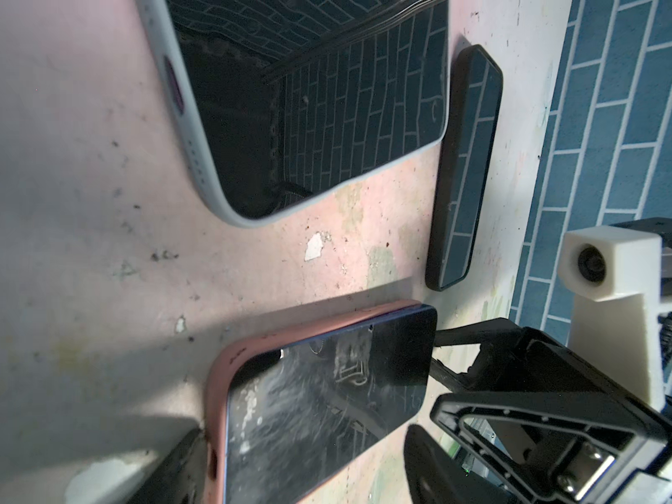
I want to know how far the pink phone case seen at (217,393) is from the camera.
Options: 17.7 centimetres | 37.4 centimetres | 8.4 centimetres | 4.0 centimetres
8.4 centimetres
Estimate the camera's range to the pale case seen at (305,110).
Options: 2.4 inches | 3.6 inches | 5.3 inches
3.6 inches
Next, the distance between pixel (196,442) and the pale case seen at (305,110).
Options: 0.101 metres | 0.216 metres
0.101 metres
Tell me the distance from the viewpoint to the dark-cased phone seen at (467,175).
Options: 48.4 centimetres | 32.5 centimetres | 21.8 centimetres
21.8 centimetres
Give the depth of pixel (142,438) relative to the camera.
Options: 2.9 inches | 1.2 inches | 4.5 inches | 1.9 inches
2.9 inches
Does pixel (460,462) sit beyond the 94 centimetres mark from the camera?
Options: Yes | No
No
